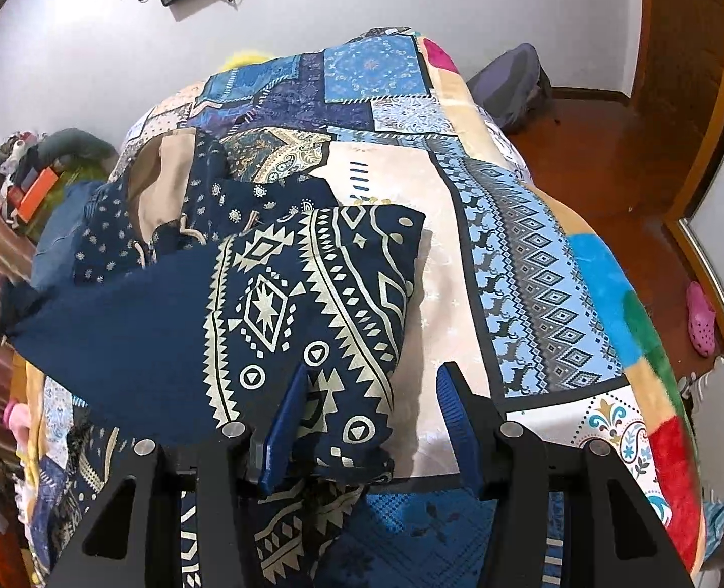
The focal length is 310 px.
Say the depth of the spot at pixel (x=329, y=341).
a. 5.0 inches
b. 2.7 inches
a.

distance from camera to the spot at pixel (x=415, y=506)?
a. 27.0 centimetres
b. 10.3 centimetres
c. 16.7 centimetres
b.

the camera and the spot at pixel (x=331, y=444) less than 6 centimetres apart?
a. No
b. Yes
a.

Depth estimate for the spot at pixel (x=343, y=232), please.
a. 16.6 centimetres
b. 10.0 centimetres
a.

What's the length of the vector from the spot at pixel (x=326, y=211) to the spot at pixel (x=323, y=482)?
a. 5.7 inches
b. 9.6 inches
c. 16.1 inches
a.

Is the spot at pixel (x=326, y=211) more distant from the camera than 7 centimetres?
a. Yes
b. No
a.

